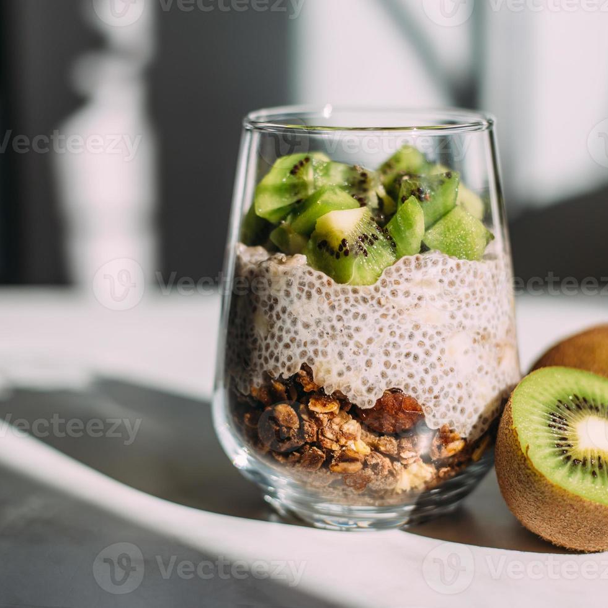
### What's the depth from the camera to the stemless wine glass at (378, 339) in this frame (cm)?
34.2

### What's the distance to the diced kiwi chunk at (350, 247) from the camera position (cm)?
33.6

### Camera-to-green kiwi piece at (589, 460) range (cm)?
34.5

